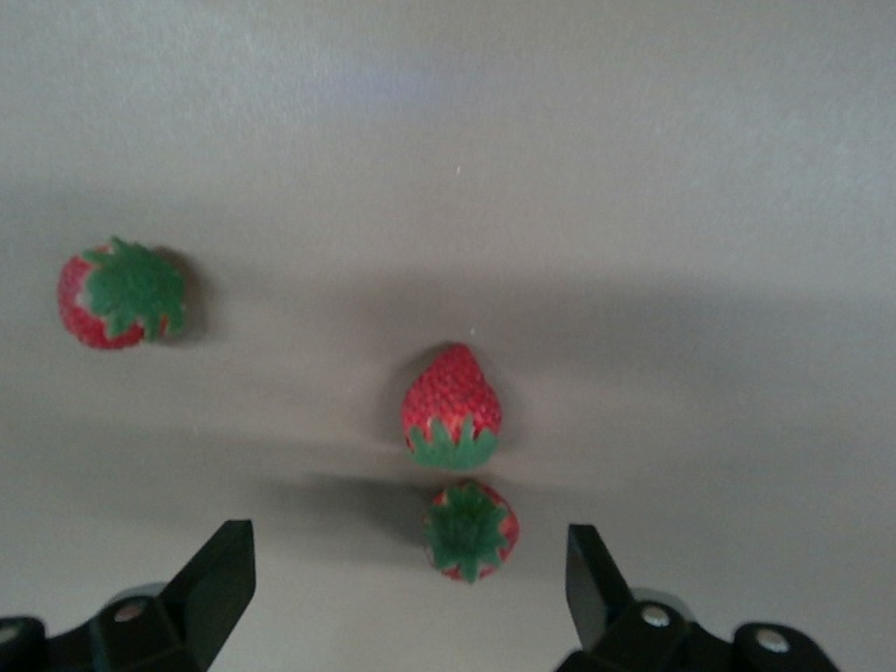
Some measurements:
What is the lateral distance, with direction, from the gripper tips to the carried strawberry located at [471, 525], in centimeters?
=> Right by 1.7 cm
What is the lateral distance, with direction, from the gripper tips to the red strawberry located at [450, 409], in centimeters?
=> Right by 1.0 cm
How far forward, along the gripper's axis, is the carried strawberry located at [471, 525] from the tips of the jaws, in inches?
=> 0.4 in
